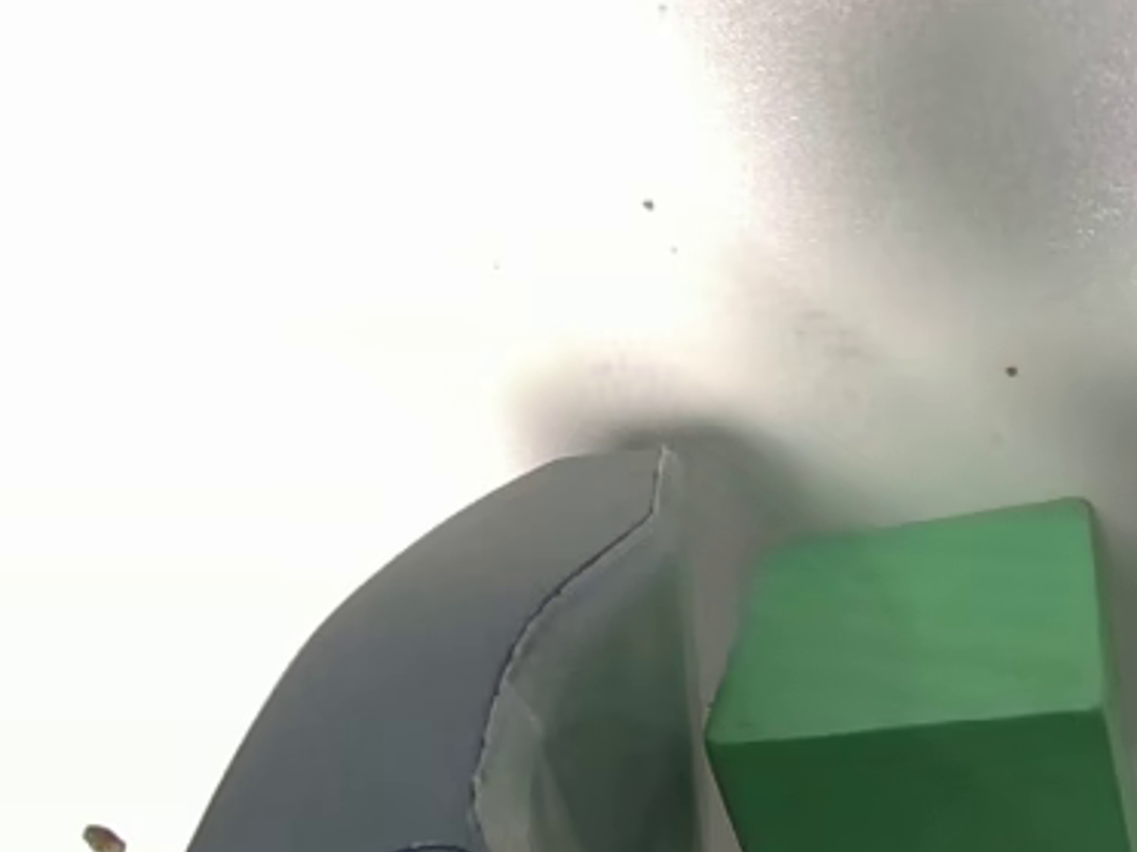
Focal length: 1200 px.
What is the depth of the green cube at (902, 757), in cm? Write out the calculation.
Physical span ≈ 3.9 cm
Edges: (718, 781), (1117, 730)
Apparent span = √((1117 - 718)² + (781 - 730)²) = 402 px
Depth = focal length · physical span / apparent span = 1200 · 3.9 / 402 = 11.6 cm
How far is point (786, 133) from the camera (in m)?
0.13
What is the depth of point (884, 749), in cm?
11.6
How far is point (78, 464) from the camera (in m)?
0.17
